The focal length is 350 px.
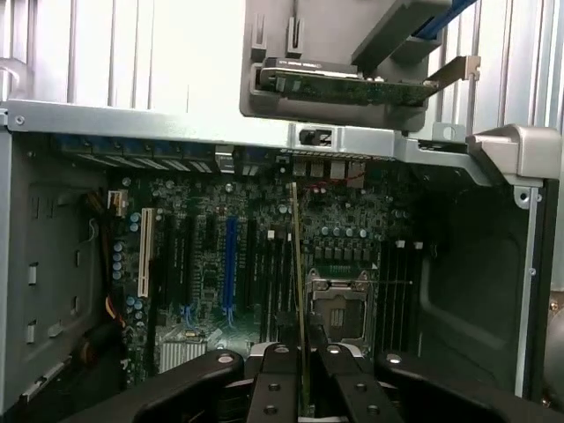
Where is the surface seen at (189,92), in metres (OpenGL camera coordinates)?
(-0.096, 0.130, -0.364)

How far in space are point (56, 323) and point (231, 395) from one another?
0.228m

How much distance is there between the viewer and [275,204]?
1.193 feet

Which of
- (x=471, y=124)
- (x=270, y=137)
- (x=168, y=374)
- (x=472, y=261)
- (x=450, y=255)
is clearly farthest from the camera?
(x=471, y=124)

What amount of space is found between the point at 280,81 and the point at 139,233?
0.659 ft

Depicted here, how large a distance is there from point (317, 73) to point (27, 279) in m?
0.265

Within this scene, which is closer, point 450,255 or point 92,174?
point 92,174

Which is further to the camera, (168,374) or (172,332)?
(172,332)

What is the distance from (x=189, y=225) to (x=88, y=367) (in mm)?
149

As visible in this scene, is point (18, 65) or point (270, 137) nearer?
point (270, 137)

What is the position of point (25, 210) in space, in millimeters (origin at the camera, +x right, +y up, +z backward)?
(-159, 4, -213)

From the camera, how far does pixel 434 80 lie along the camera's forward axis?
1.004 ft

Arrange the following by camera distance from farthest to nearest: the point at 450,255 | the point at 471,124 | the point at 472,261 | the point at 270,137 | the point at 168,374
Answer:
the point at 471,124
the point at 450,255
the point at 472,261
the point at 270,137
the point at 168,374

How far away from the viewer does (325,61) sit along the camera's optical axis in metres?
0.368

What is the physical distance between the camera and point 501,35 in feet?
1.335

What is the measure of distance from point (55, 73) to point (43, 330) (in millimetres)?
254

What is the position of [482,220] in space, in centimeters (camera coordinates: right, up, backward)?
(16.9, -0.4, -28.9)

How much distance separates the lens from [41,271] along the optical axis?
235 mm

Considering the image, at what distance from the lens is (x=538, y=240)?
234mm

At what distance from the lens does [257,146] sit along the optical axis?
235 mm

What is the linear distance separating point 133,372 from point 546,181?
0.397m

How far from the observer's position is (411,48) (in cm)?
35.6

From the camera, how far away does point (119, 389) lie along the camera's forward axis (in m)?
0.341
